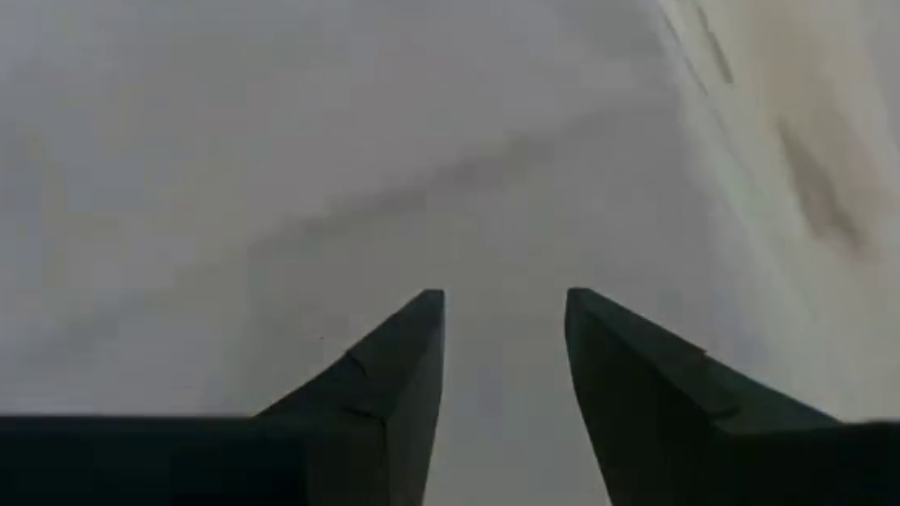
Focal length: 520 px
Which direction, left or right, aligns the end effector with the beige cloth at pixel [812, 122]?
Right.
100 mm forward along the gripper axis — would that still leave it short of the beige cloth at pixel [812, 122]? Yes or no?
No.
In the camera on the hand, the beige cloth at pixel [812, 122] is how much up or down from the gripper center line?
29 mm up.
